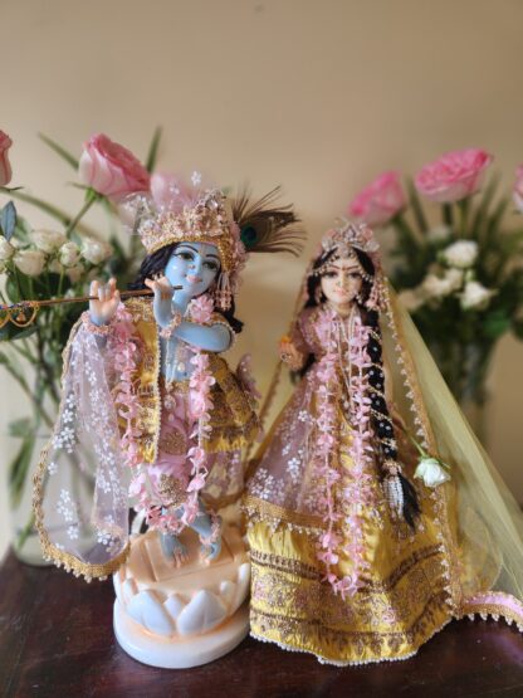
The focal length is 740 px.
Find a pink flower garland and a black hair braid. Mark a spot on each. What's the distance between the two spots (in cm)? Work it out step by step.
Pink flower garland: at (356, 450), depth: about 59.7 cm
Black hair braid: at (377, 393), depth: about 61.0 cm
Gap across the image: about 5.0 cm
Depth gap = 61.0 - 59.7 = 1.3 cm
Straight-line distance = sqrt(gap across the image^2 + depth gap^2) = sqrt(5.0^2 + 1.3^2) = 5.2 cm
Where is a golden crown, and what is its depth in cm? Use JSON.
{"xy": [194, 227], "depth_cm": 56.1}
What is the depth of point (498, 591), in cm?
60.6
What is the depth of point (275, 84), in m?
0.72
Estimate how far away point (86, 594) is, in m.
0.63
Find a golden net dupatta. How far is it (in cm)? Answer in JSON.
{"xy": [83, 469], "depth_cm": 57.7}
